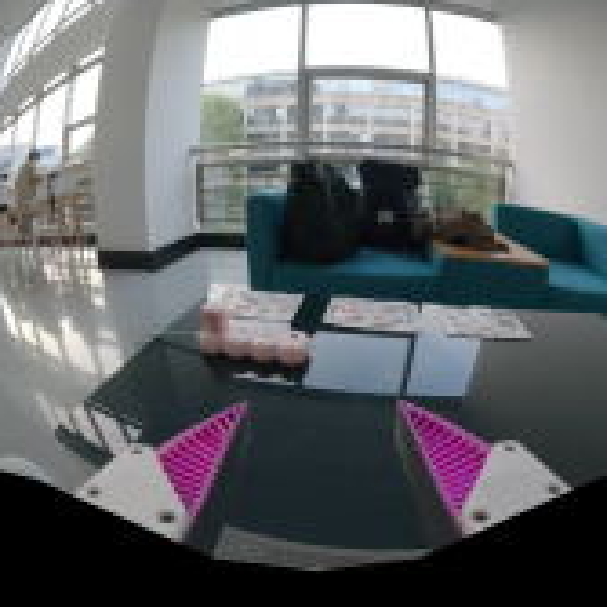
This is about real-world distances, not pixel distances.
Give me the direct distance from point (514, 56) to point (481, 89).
581mm
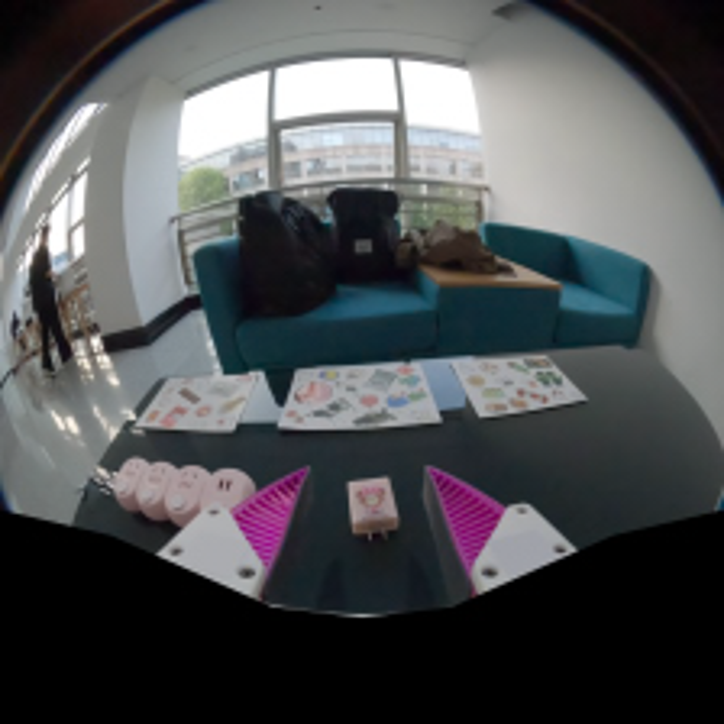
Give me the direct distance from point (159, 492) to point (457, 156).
3211mm
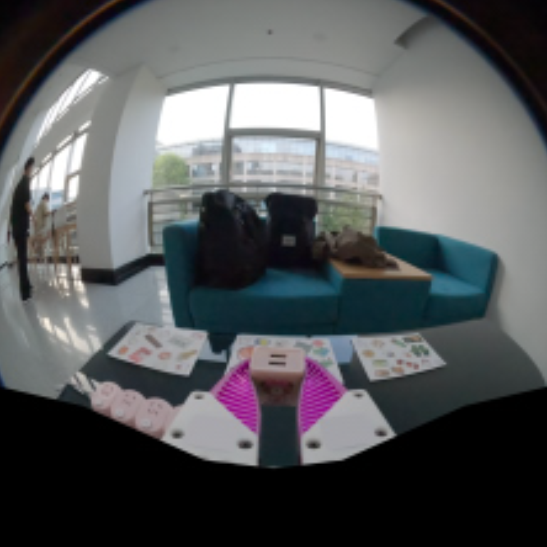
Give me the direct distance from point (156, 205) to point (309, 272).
2662mm
